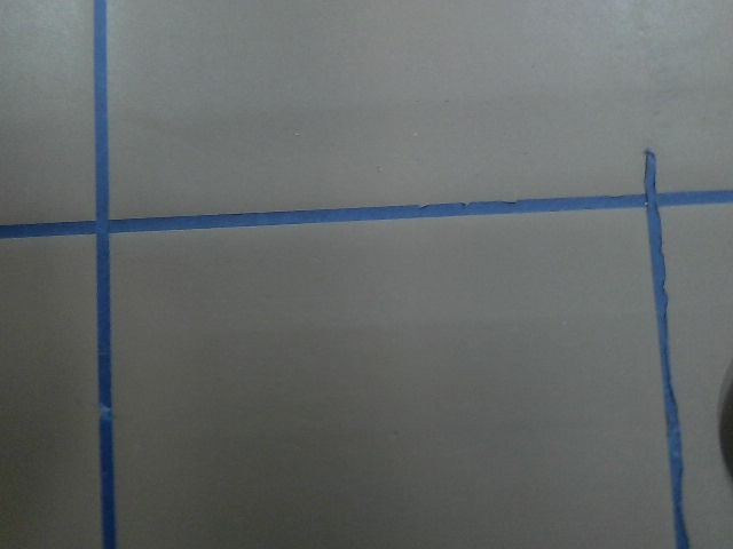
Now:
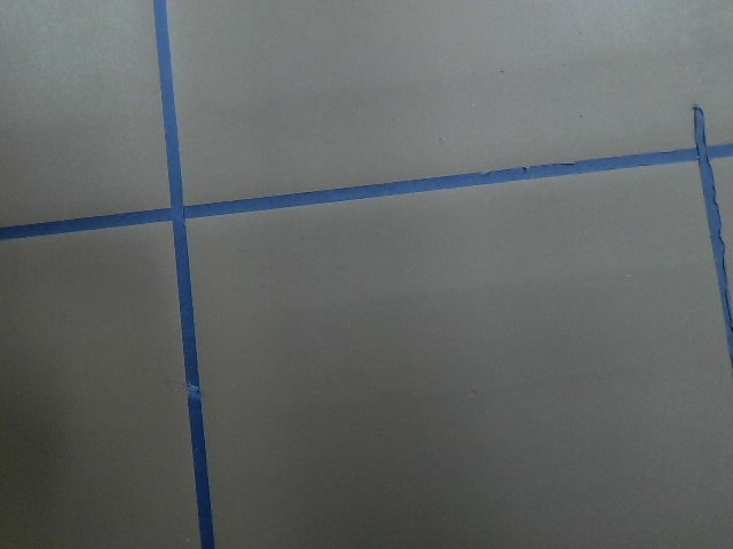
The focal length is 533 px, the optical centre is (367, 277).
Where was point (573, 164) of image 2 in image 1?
[515, 202]
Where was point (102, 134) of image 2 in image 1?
[31, 140]
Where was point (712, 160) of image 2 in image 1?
[661, 208]
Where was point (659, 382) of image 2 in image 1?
[587, 436]
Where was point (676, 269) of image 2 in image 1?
[614, 319]
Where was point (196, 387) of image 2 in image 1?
[108, 408]
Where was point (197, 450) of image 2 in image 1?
[104, 474]
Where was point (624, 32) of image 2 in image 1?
[579, 68]
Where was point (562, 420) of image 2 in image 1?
[484, 469]
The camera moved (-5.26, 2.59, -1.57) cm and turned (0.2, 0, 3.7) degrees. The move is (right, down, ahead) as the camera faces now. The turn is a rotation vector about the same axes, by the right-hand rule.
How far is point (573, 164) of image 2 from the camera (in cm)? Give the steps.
Match in image 1: (515, 202)
Lens distortion: small
Without the rotation = (515, 202) rotated by (-0.2, 0, -3.7) degrees = (510, 195)
Disparity in x = 510 - 573 = -63 px
Pixels from centre = 510 - 367 = 143 px
Depth = (focal length * move right - pixels from centre * move ahead) / disparity = (533 * (-5.26) - 143 * (-1.57)) / (-63) = (-2803.58 - (-224.51)) / (-63) = -2579.07 / (-63) = 40.9 cm
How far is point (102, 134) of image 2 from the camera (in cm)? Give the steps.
Match in image 1: (31, 140)
Lens distortion: small
Without the rotation = (31, 140) rotated by (-0.2, 0, -3.7) degrees = (23, 164)
Disparity in x = 23 - 102 = -79 px
Pixels from centre = 23 - 367 = -344 px
Depth = (focal length * move right - pixels from centre * move ahead) / disparity = (533 * (-5.26) - (-344) * (-1.57)) / (-79) = (-2803.58 - 540.08) / (-79) = -3343.66 / (-79) = 42.3 cm
